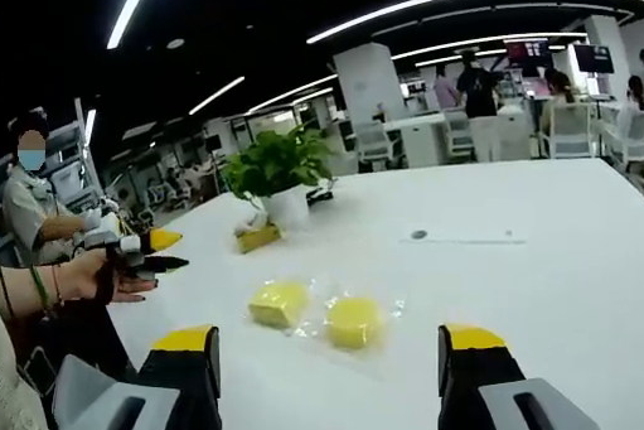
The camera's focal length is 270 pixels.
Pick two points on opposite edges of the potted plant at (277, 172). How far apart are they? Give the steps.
Actual size ≈ 26.4 cm
Edges: (259, 199), (305, 132)
Apparent size = √((305 − 259)² + (199 − 132)²) = 81 px
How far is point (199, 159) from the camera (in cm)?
528.5
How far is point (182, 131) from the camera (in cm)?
502.6
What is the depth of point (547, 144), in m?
1.809
